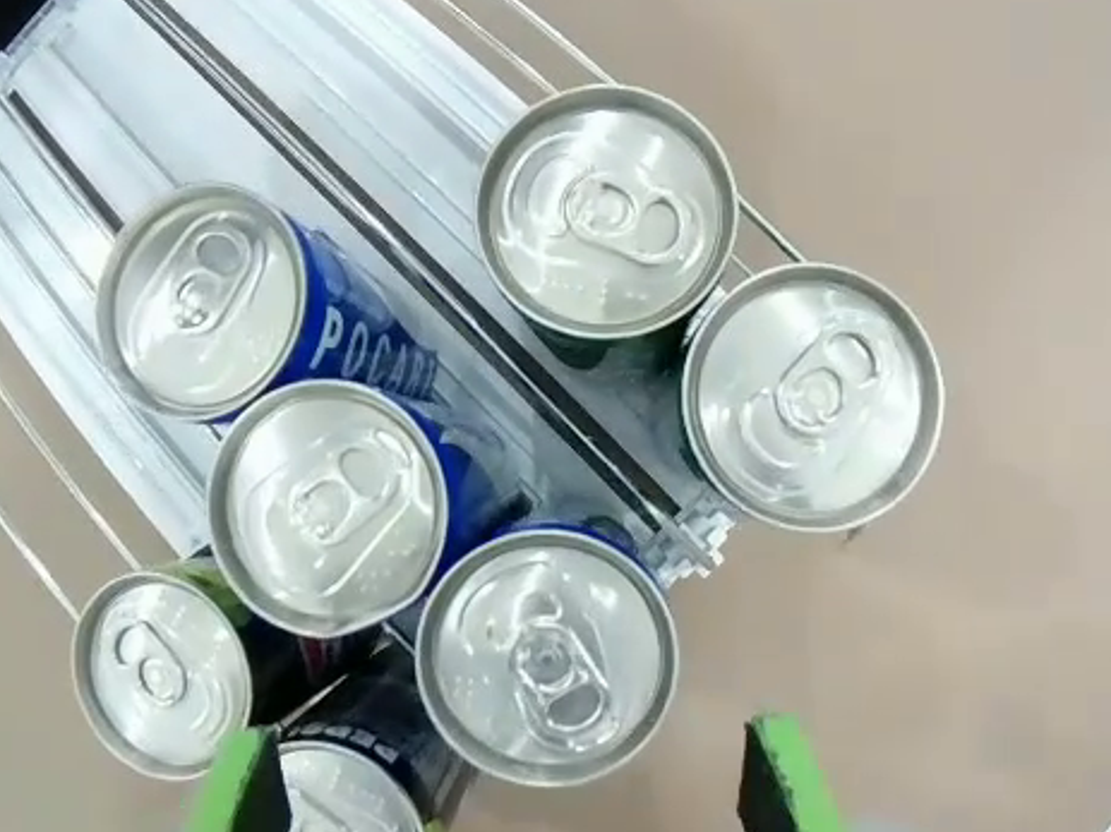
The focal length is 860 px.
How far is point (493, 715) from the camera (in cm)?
16.7
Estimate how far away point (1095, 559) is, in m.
0.285
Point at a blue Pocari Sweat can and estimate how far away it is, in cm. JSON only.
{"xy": [349, 492], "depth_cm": 17.1}
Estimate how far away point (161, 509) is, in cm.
31.8
